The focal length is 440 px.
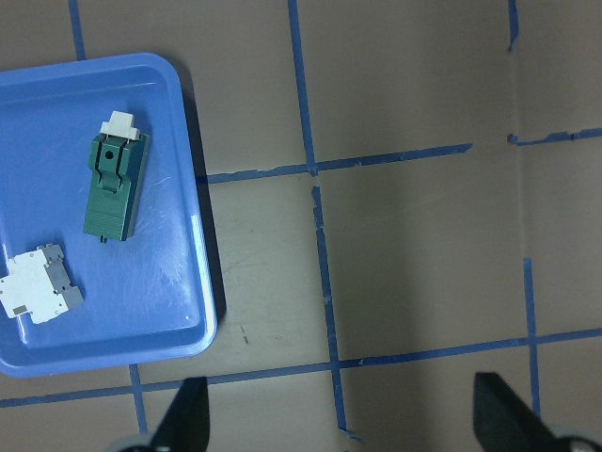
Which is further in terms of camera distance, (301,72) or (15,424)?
(15,424)

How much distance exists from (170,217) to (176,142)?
86 mm

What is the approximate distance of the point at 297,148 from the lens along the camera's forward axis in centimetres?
49.7

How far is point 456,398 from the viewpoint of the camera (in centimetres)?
53.4

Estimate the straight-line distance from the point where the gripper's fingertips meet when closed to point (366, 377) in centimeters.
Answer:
39.4

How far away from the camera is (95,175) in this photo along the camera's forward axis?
0.461 metres

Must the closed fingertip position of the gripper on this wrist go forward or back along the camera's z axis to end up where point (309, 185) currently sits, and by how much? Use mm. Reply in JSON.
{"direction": "forward", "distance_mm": 341}

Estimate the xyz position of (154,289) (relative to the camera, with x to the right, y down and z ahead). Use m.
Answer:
(-0.176, 0.075, 0.510)

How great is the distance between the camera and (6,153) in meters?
0.490

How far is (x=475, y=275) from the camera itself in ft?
1.697

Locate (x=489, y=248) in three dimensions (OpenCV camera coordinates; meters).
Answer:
(0.218, 0.027, 0.514)

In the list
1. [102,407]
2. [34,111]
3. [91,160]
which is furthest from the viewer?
[102,407]

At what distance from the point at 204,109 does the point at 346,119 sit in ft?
0.527

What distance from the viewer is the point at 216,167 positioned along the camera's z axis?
0.497 metres

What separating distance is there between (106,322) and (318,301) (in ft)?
0.825

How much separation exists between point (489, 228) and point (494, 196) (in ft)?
0.124

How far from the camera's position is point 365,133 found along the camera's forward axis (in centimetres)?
49.7

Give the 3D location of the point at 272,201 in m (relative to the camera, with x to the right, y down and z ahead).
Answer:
(-0.038, -0.028, 0.503)

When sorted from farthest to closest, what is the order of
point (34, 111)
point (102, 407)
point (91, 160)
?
point (102, 407)
point (34, 111)
point (91, 160)

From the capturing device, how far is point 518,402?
0.124 metres

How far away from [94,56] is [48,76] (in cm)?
5.4

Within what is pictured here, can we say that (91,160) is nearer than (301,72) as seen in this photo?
Yes

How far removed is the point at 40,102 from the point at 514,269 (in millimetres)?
577

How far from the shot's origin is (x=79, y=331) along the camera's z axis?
0.514m

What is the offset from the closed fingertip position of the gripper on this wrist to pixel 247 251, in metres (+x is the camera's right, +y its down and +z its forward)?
(-0.079, -0.027, 0.348)

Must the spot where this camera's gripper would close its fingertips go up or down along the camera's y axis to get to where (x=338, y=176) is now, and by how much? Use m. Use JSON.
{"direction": "up", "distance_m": 0.114}
